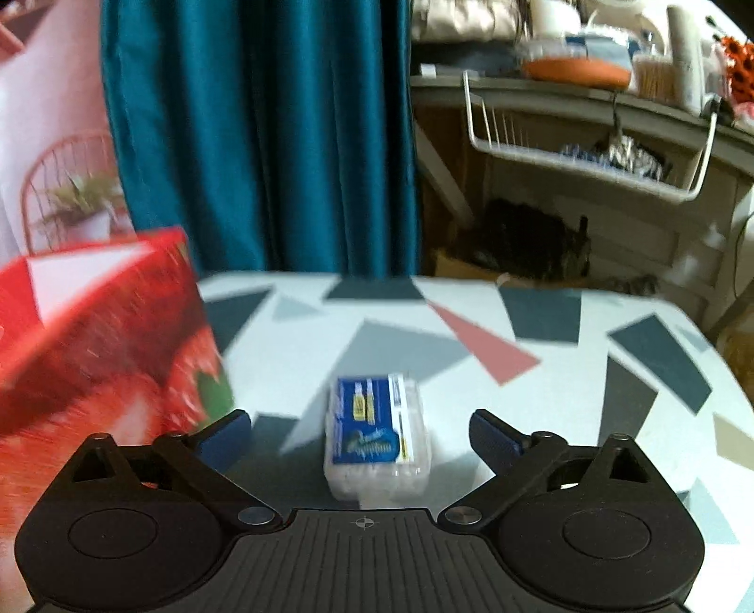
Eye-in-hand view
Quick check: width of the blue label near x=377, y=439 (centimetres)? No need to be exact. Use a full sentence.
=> The span of the blue label near x=377, y=439 from edge to edge is 3 cm.
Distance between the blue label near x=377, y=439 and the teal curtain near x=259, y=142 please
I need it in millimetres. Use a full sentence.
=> The segment joining the blue label near x=377, y=439 and the teal curtain near x=259, y=142 has a length of 394 mm.
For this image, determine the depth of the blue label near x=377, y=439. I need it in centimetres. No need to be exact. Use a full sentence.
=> Looking through the camera, the blue label near x=377, y=439 is about 18 cm away.
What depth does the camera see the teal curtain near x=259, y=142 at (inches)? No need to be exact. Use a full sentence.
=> The range from the camera to the teal curtain near x=259, y=142 is 16 in.
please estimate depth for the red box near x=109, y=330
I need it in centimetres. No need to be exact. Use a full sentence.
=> The red box near x=109, y=330 appears at a camera distance of 13 cm.
